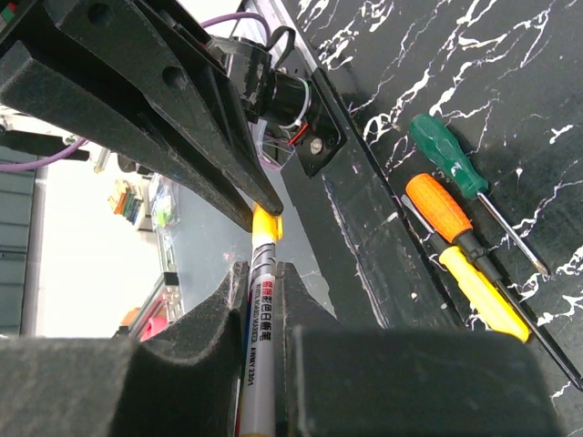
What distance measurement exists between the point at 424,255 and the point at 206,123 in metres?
0.249

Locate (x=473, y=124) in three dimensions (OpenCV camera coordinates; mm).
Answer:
(148, -77, 323)

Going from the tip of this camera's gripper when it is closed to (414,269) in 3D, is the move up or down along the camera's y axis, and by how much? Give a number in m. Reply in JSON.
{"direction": "down", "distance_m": 0.027}

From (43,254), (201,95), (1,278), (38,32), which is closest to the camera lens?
(38,32)

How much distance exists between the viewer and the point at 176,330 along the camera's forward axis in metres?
0.081

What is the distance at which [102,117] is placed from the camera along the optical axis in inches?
5.87

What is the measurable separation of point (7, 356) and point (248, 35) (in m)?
0.713

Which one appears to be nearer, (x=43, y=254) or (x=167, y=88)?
(x=167, y=88)

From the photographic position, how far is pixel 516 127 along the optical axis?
0.967 ft

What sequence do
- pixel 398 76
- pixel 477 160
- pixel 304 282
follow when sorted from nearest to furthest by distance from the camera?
pixel 477 160 → pixel 398 76 → pixel 304 282

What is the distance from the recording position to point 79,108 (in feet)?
0.471

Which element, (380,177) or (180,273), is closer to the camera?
(380,177)

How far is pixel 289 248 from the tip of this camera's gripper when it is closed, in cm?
35.2

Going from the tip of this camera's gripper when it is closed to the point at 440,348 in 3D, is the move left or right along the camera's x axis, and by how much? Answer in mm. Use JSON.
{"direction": "right", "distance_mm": 23}

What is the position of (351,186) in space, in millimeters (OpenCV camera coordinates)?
(65, -35, 430)

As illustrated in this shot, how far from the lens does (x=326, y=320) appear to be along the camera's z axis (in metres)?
0.087

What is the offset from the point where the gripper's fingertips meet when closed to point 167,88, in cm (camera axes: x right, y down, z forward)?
(-3.7, -6.9, 0.2)

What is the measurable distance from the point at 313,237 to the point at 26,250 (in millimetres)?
2140

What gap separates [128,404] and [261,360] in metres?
0.072

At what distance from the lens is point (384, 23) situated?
1.367 ft

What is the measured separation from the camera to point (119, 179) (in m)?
2.443

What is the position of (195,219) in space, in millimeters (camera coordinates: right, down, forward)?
(-186, 3, 761)

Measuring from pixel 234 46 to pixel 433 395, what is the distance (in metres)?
0.434

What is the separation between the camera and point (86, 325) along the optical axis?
200.7cm

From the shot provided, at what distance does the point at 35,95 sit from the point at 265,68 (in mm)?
327

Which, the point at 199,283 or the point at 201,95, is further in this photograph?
the point at 199,283

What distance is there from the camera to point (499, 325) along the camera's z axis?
0.273m
